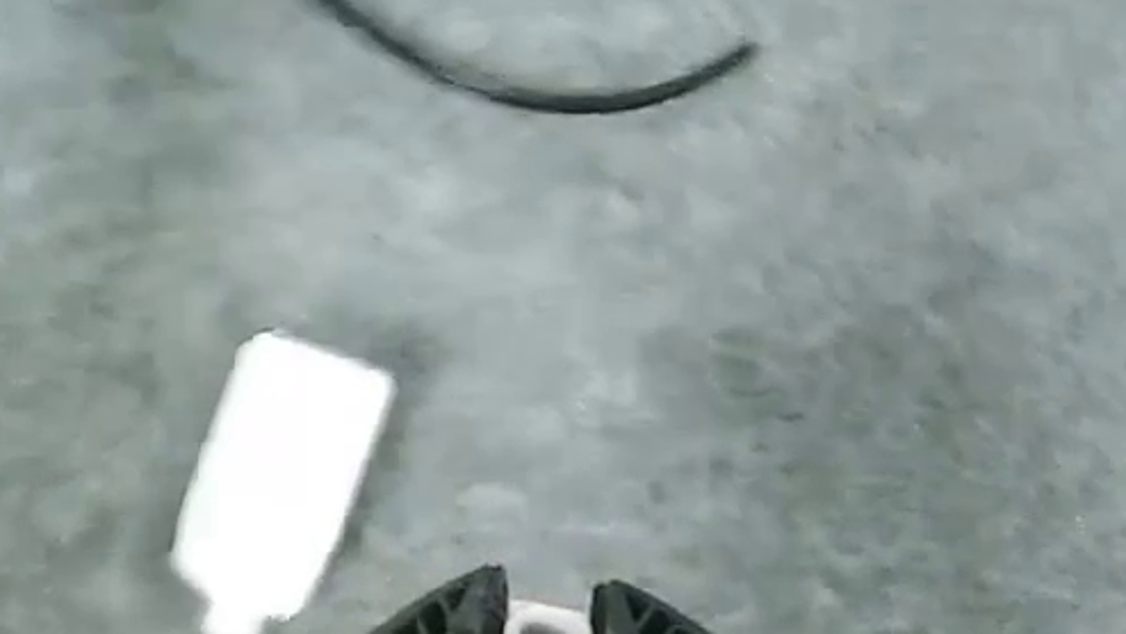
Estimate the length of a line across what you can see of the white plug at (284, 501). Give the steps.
Physical size ≈ 3.1 cm
Edges: (197, 469), (344, 524)
Size in pixels = sqrt((344 - 197)^2 + (524 - 469)^2) = 157 px
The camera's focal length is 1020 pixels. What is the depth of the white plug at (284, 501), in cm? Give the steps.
Distance = focal length * physical size / size in pixels = 1020 * 3.1 / 157 = 20.1 cm
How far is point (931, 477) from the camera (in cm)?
22.1
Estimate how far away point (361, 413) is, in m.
0.206
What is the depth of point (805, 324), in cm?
22.4
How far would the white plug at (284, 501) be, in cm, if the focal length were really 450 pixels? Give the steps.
Distance = focal length * physical size / size in pixels = 450 * 3.1 / 157 = 8.9 cm
